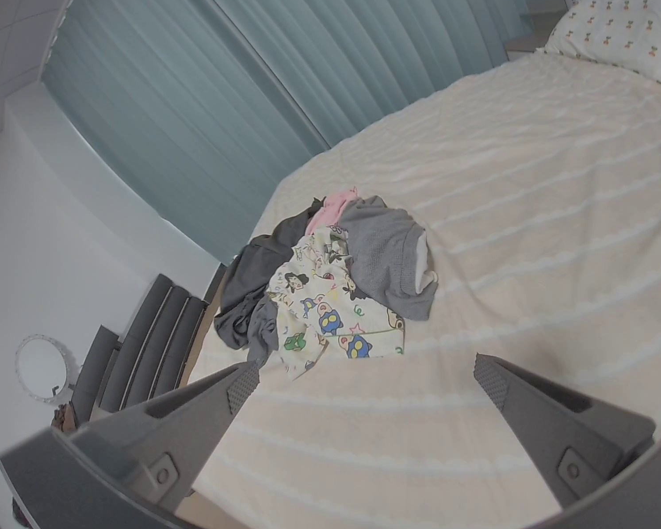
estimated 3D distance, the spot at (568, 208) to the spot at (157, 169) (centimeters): 234.2
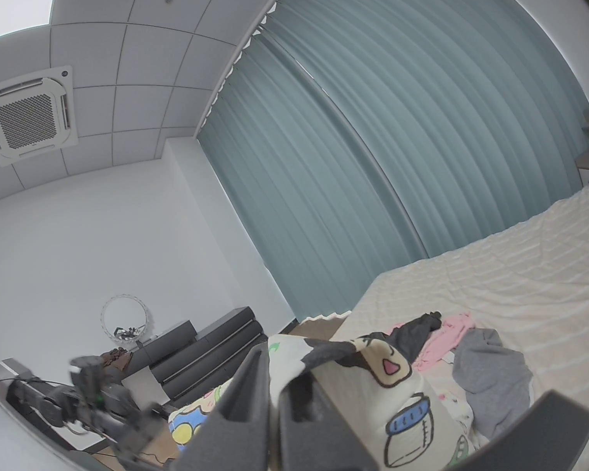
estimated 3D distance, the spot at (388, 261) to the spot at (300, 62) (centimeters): 178.1
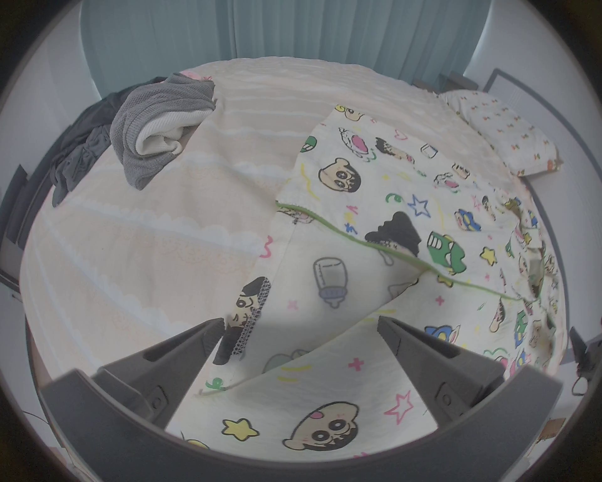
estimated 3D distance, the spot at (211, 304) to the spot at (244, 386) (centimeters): 5.7
